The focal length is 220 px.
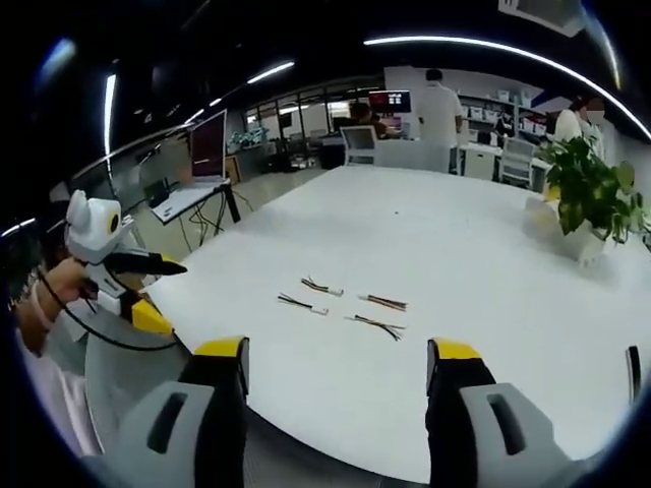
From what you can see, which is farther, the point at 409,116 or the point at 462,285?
the point at 409,116

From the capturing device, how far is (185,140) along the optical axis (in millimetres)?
3857

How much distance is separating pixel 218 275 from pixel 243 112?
585.4 centimetres

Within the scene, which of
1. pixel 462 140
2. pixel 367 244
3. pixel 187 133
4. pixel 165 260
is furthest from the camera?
pixel 187 133

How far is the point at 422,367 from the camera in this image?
0.761 ft

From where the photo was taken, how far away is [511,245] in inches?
16.29

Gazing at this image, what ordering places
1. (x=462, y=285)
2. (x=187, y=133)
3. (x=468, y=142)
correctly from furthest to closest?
(x=187, y=133), (x=468, y=142), (x=462, y=285)

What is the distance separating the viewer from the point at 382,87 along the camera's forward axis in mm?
3717

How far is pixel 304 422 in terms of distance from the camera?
188 mm

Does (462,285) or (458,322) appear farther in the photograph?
(462,285)

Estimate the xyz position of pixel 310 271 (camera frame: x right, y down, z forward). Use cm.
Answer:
(-4.5, 5.3, 43.5)

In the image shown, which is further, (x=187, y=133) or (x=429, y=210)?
(x=187, y=133)

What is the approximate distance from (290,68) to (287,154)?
7.482ft

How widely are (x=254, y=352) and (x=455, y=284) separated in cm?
36.3

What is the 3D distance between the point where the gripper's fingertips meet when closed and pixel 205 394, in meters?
0.094

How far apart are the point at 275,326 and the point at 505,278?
45.0cm

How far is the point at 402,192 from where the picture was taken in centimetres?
77.4

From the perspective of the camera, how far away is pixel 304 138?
4663 mm

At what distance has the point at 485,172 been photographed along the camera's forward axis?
2379 millimetres

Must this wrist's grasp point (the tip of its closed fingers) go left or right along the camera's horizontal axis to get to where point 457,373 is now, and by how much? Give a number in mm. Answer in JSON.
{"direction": "right", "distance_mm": 38}

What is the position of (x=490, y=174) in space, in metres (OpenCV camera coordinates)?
(2.293, -1.042, 2.373)

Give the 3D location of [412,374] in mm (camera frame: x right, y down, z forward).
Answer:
(102, 166, 227)

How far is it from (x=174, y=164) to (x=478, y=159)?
6.043 metres

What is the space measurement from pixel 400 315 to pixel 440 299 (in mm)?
82

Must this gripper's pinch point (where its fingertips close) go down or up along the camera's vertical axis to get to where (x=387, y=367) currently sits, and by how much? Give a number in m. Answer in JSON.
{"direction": "down", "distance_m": 0.104}

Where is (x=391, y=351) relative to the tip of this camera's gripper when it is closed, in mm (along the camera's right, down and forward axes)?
(69, 90, 136)

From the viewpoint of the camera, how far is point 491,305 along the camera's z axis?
0.288 meters
